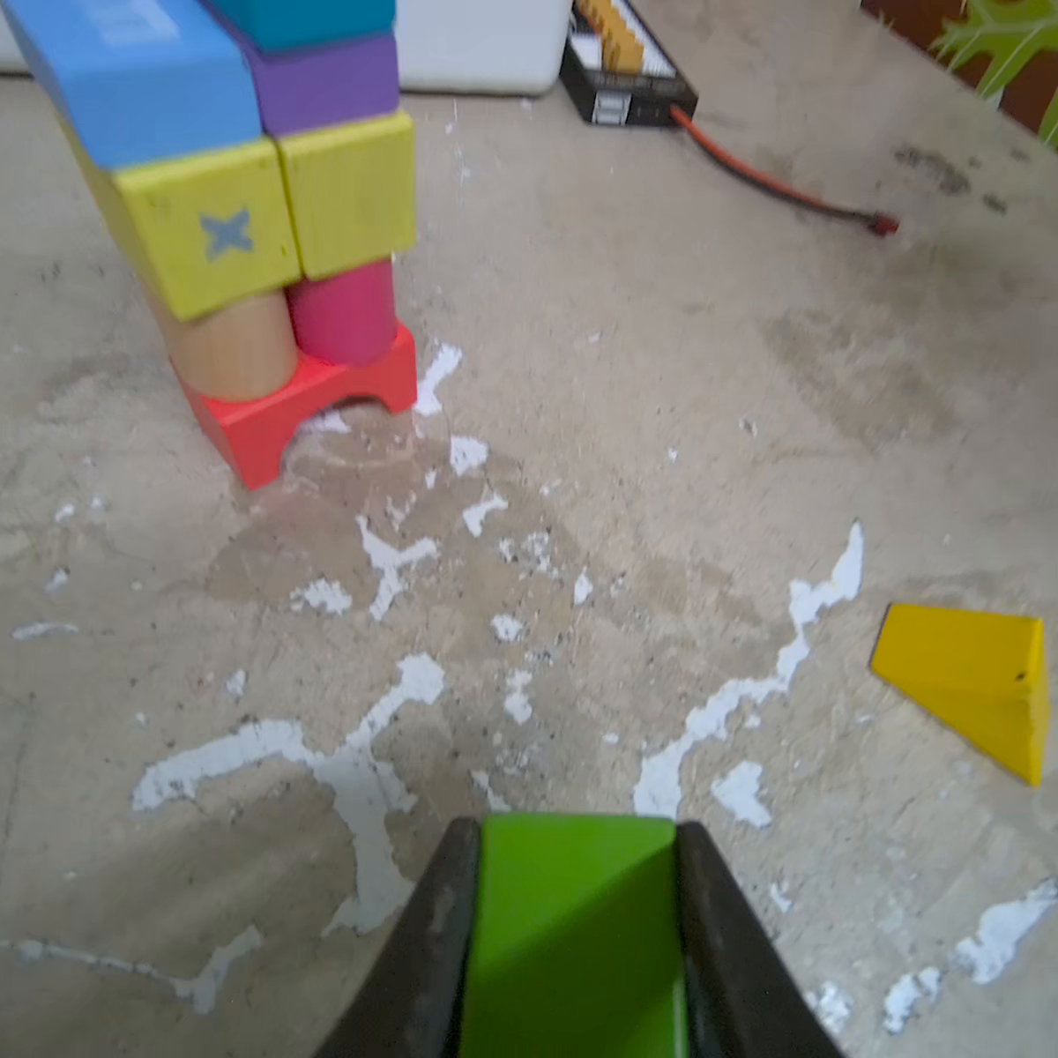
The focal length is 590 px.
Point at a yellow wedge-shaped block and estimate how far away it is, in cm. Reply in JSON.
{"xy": [346, 163], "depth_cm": 12.9}
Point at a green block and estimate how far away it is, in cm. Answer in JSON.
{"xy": [575, 964], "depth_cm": 7.5}
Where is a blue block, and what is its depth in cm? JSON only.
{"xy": [140, 68], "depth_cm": 9.8}
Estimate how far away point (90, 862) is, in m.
0.13
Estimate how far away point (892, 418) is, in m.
0.26
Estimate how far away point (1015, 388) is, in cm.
28.7
